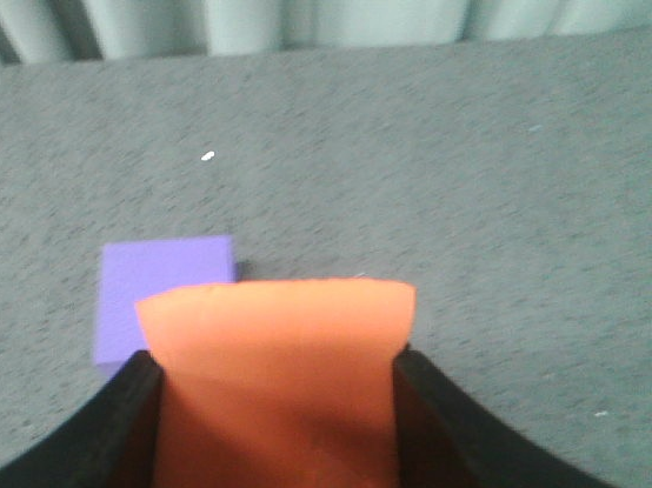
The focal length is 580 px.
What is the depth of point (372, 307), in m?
0.112
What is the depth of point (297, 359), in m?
0.109
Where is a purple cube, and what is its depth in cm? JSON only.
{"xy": [138, 269], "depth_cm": 26.5}
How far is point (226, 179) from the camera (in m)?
0.367
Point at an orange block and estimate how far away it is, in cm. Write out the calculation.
Location: (277, 455)
Opposite edges: (160, 421), (394, 421)
Apparent size = 394 - 160 = 234 px
True size ≈ 4.4 cm
Depth = focal length · true size / apparent size = 580 · 4.4 / 234 = 10.9 cm
